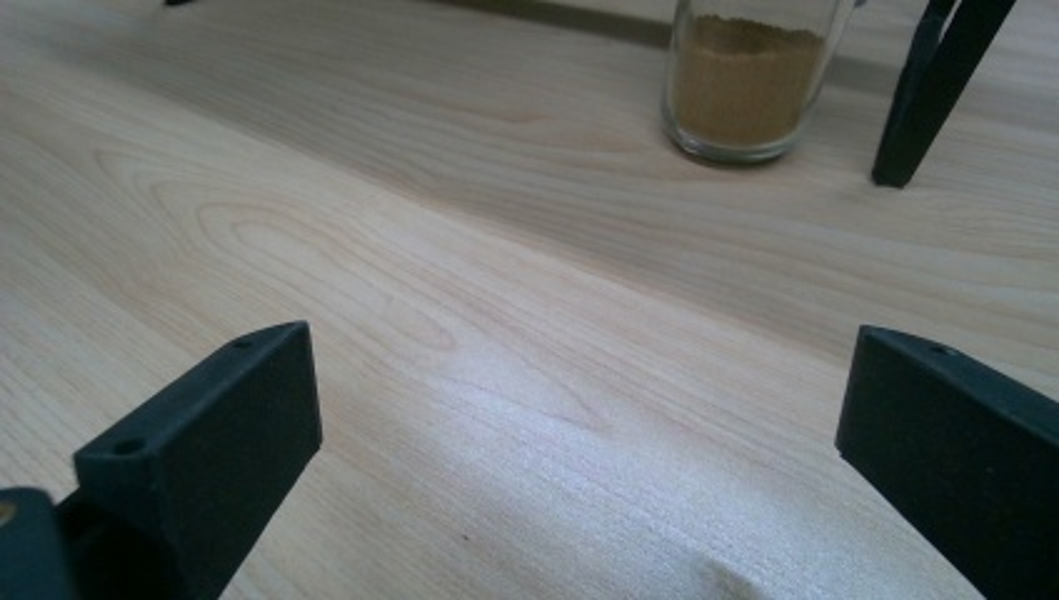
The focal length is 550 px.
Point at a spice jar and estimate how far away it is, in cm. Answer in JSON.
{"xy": [753, 48], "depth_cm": 27.3}
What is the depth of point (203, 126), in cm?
35.0
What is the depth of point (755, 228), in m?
0.28
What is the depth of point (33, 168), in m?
0.32
